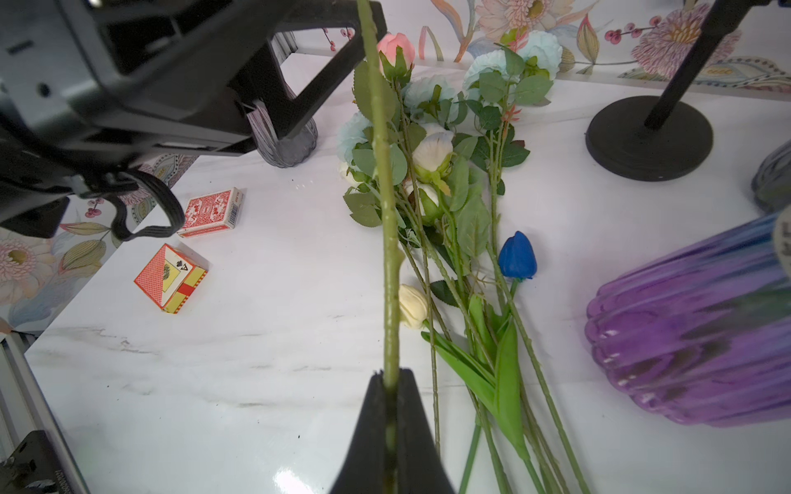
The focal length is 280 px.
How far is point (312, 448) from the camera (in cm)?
26.9
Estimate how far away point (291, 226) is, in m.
0.41
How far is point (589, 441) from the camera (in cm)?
21.9
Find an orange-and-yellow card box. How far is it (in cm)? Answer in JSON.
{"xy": [169, 278], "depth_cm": 39.3}
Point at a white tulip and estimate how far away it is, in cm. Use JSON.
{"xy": [413, 302], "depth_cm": 27.3}
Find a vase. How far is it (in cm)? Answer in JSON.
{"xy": [688, 328], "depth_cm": 15.7}
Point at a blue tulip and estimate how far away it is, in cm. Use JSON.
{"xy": [517, 258], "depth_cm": 26.5}
